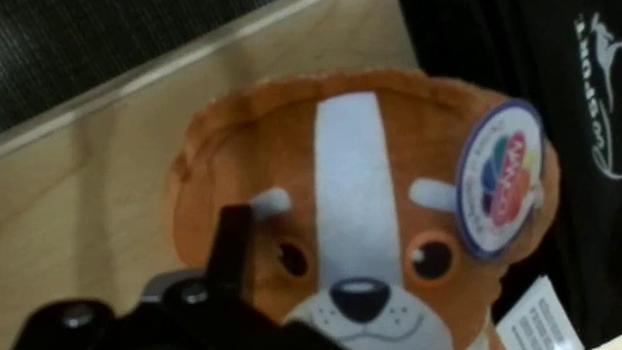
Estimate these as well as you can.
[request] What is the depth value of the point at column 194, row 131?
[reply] approx. 6.5 inches
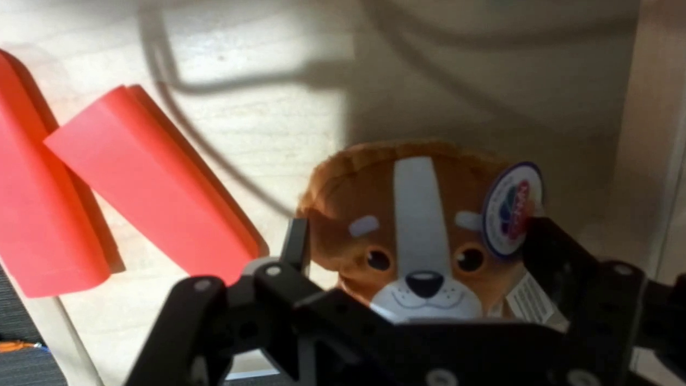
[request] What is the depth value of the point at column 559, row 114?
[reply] approx. 7.6 inches
